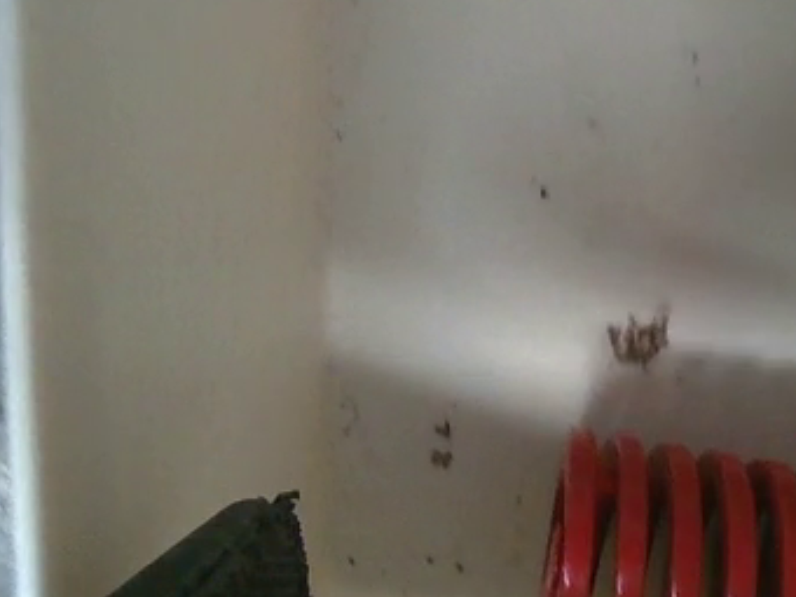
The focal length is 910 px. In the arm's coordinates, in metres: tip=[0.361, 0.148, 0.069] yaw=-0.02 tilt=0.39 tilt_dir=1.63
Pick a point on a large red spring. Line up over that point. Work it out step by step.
Large red spring: pixel (687, 544)
Where the gripper would land: (549, 401)
Gap right in the picture: about 0.019 m
Gap up in the picture: about -0.014 m
Picture right, in the arm's axes = (cos(yaw), sin(yaw)) = (cos(-0.02), sin(-0.02)) = (1.000, -0.020)
Picture up, in the arm's axes = (-sin(yaw), cos(yaw)) = (0.020, 1.000)
Move = gap right * picture right + gap up * picture up = 0.019 * (1.000, -0.020) + (-0.014) * (0.020, 1.000) = (0.019, -0.014) m
Goal = tip + move = (0.361, 0.148) + (0.019, -0.014) = (0.380, 0.134) m
Length of the move = sqrt(0.019^2 + (-0.014)^2) = 0.024 m
Lined up to begin with (within 0.02 m)? 0.024 >= 0.02, so no
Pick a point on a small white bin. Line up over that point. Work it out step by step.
Small white bin: pixel (160, 136)
Where the gripper would land: (549, 401)
Gap right in the picture: about -0.044 m
Gap up in the picture: about 0.042 m
Picture right, in the arm's axes = (cos(yaw), sin(yaw)) = (cos(-0.02), sin(-0.02)) = (1.000, -0.020)
Picture up, in the arm's axes = (-sin(yaw), cos(yaw)) = (0.020, 1.000)
Move = gap right * picture right + gap up * picture up = -0.044 * (1.000, -0.020) + 0.042 * (0.020, 1.000) = (-0.043, 0.043) m
Goal = tip + move = (0.361, 0.148) + (-0.043, 0.043) = (0.318, 0.191) m
Length of the move = sqrt((-0.043)^2 + 0.043^2) = 0.061 m
Lined up to begin with (within 0.02 m)? 0.061 >= 0.02, so no
